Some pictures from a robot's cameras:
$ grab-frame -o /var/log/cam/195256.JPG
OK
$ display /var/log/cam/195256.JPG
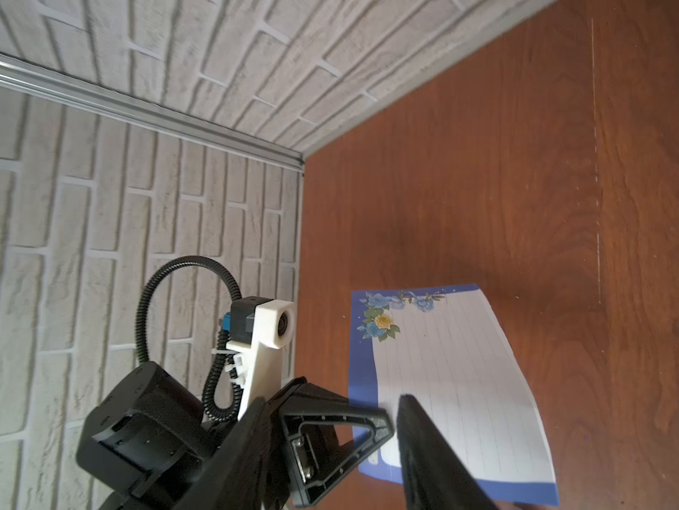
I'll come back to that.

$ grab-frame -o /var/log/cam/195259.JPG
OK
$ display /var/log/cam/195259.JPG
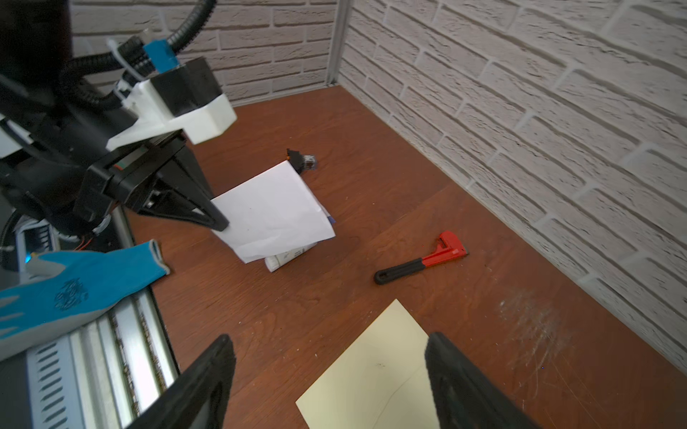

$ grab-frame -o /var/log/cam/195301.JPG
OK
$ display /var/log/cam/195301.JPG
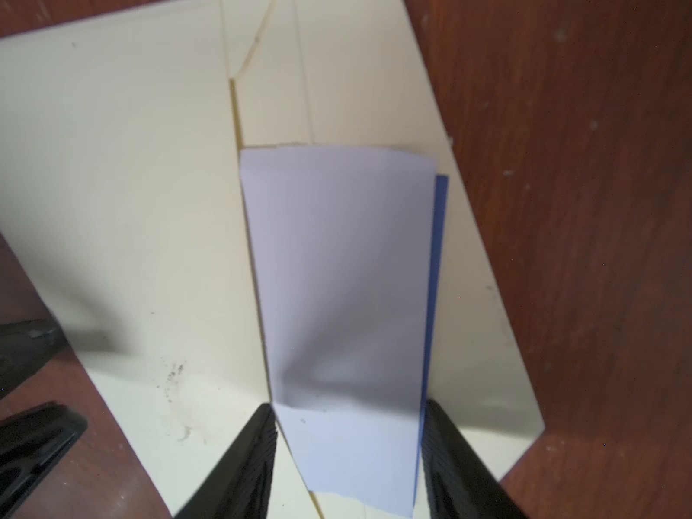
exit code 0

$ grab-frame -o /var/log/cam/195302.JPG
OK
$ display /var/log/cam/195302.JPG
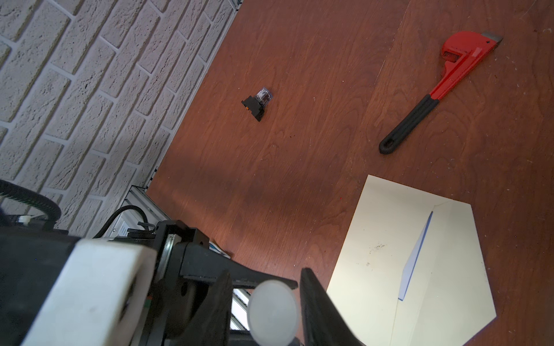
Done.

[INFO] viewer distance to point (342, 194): 34.1 cm
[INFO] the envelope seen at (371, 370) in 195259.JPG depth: 35.9 cm
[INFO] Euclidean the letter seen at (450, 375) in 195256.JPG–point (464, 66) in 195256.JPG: 33.9 cm
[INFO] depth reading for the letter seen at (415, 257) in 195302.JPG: 27.1 cm
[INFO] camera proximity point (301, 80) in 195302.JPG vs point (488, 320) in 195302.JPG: point (488, 320) in 195302.JPG
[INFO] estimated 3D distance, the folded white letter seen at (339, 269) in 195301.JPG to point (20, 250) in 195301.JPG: 11.0 cm
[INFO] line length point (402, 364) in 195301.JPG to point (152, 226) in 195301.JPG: 8.1 cm
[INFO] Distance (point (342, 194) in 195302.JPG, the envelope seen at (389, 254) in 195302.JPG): 10.6 cm
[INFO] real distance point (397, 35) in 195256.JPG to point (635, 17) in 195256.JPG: 22.6 cm
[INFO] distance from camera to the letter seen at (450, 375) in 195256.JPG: 21.0 cm
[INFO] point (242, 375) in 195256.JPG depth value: 23.6 cm
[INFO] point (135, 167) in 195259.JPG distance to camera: 18.7 cm
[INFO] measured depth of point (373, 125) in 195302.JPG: 35.2 cm
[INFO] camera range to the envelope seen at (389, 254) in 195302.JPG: 28.5 cm
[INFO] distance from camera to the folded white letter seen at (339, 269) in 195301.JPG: 7.7 cm
